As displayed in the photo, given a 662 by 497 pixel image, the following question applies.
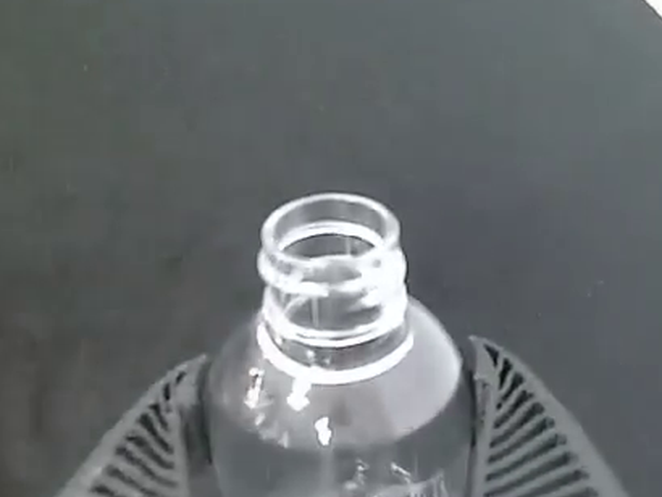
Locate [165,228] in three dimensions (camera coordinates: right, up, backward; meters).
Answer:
(-0.052, 0.006, -0.236)

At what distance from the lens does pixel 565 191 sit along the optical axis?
0.275 metres

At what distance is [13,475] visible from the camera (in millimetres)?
193

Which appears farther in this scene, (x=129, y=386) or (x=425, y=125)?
(x=425, y=125)

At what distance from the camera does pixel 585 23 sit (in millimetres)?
325

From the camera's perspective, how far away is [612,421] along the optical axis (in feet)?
0.757

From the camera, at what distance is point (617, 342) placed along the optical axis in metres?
0.246

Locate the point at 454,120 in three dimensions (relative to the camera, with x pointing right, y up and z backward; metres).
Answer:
(0.047, 0.049, -0.282)

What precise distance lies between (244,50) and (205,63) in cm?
1.6

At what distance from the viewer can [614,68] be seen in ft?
1.030

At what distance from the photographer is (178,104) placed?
261mm

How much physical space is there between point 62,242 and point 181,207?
37 millimetres

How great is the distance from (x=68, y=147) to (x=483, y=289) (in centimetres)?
14.3

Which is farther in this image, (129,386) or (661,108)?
(661,108)

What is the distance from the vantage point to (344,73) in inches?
11.13

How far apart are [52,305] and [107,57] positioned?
0.096m

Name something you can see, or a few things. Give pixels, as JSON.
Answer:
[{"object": "open-necked clear bottle", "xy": [331, 386]}]
